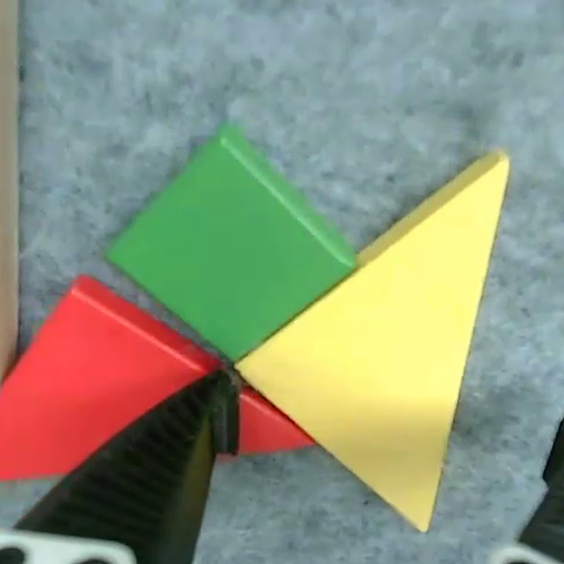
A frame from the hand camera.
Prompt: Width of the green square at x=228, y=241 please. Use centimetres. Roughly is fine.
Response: About 4 centimetres

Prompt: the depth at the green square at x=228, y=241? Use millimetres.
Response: About 98 millimetres

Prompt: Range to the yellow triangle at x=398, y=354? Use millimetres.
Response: About 109 millimetres

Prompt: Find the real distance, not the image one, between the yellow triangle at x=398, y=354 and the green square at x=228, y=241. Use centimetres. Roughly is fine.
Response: About 4 centimetres

